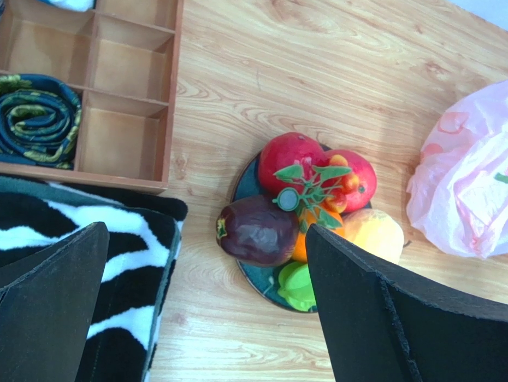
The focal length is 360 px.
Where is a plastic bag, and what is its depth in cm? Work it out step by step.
Location: (480, 183)
Edges: (479, 90), (479, 257)
Span in pixels = 257 - 90 = 167 px
Actual span ≈ 22.0 cm
Distance from the camera = focal length × actual span / span in pixels = 360 × 22.0 / 167 = 47.4 cm
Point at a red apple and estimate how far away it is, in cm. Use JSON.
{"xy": [359, 196], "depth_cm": 40.7}
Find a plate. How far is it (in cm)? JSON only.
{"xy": [262, 276], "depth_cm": 40.8}
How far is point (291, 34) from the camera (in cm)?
50.5
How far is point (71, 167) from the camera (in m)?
0.330
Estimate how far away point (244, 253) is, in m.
0.342
